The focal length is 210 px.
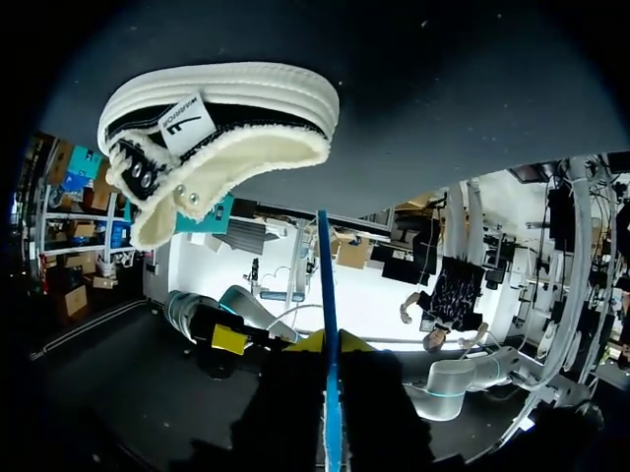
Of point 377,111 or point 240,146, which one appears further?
point 240,146

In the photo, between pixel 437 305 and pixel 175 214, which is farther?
pixel 437 305

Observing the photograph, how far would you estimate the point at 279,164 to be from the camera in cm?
15.3

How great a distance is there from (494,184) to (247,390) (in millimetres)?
4298

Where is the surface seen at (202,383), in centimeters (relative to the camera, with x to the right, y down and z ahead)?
(-215.3, 223.9, 249.1)

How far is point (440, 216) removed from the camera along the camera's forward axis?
2.303 metres

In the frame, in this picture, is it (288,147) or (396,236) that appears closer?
(288,147)

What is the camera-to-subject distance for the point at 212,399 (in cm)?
228.1

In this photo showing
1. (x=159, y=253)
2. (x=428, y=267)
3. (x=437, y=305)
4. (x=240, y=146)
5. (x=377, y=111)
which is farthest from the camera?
(x=159, y=253)

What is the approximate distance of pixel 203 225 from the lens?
509 millimetres

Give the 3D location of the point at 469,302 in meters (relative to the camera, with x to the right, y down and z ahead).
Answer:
(1.210, 0.441, 1.452)

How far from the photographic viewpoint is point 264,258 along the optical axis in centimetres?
325.0

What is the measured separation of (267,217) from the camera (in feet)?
4.869

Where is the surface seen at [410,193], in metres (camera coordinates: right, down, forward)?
(0.132, -0.094, 0.305)

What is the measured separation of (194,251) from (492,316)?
591.5 cm

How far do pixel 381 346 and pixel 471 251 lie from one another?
2788 mm

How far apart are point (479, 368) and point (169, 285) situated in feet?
15.251

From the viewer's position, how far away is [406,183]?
27.0 cm

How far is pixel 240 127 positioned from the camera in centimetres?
9.2

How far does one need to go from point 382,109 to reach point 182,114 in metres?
0.137

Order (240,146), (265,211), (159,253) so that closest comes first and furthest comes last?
(240,146) < (265,211) < (159,253)

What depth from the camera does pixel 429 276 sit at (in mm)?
2380

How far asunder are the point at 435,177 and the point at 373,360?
0.231 metres
